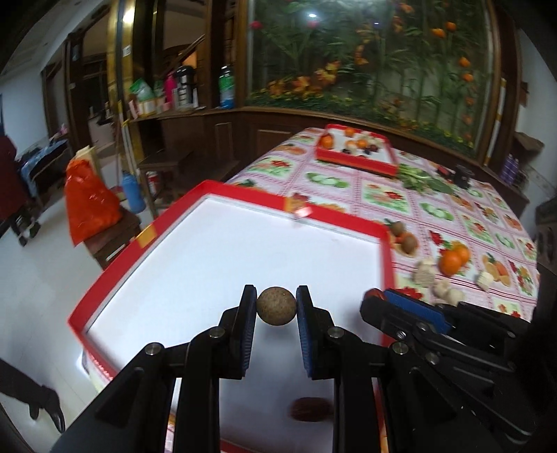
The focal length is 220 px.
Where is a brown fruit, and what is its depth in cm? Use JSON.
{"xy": [275, 302], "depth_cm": 11.0}
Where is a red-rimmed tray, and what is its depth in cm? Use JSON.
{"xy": [383, 162], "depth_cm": 42.3}
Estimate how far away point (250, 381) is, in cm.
13.1
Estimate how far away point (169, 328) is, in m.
0.16
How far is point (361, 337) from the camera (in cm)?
16.3
